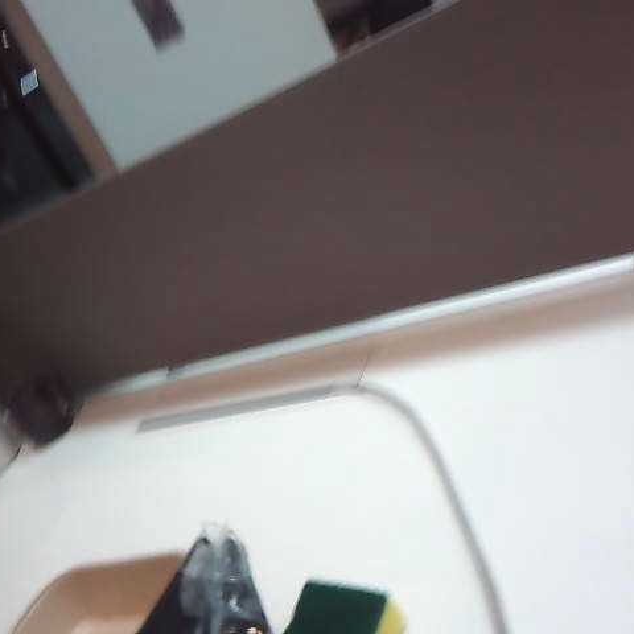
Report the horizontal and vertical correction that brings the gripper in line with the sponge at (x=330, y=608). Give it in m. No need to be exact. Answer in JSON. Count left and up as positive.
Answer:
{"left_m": -0.05, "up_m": -0.29}
